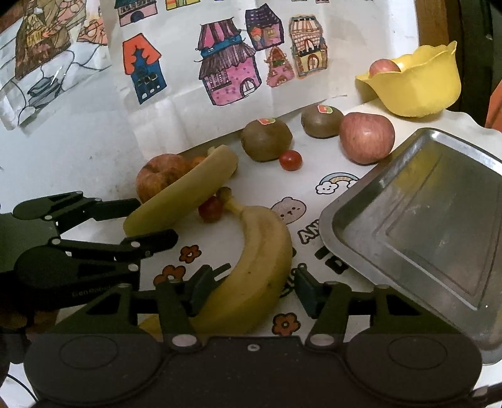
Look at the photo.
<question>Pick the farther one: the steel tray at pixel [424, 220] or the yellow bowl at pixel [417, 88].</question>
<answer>the yellow bowl</answer>
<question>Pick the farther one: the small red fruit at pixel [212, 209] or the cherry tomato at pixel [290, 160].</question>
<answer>the cherry tomato</answer>
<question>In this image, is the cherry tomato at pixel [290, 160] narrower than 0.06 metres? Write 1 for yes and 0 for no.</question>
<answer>1</answer>
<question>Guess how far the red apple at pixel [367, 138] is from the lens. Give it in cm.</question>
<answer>approximately 21.8 centimetres</answer>
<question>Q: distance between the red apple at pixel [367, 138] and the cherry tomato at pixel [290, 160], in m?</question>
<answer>approximately 0.091 metres</answer>
